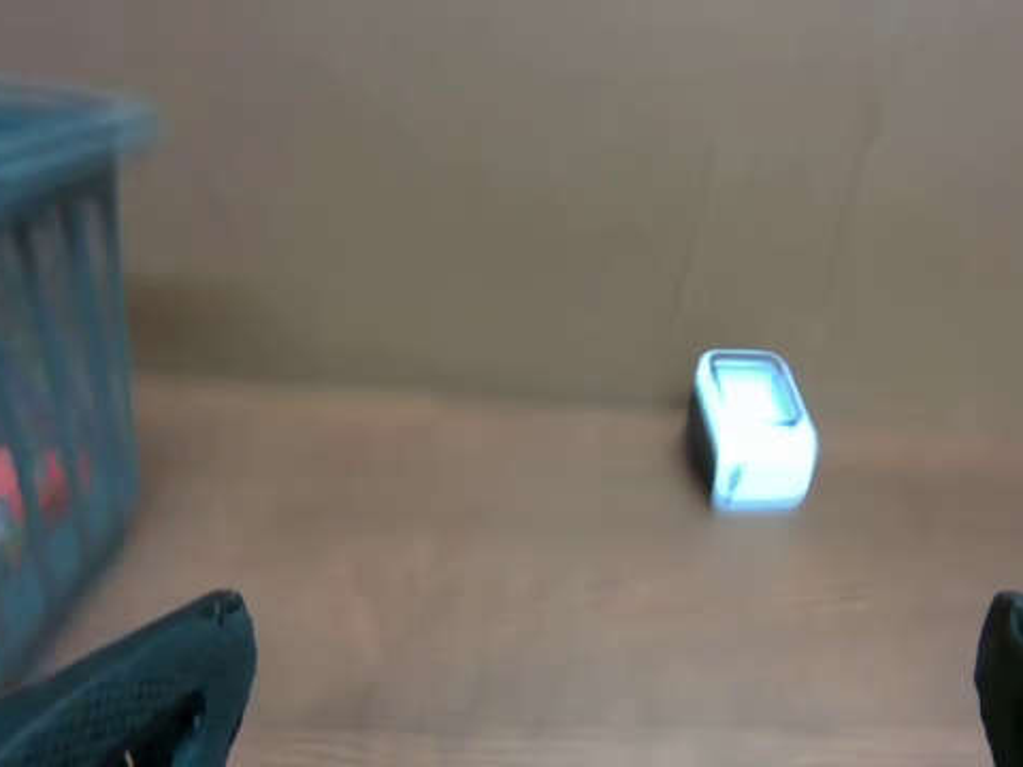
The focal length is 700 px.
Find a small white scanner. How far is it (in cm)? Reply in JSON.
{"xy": [751, 429], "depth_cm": 58.9}
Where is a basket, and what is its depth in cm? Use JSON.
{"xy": [15, 344], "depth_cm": 31.7}
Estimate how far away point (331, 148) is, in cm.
59.7
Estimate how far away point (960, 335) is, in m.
0.73
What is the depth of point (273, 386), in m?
0.67
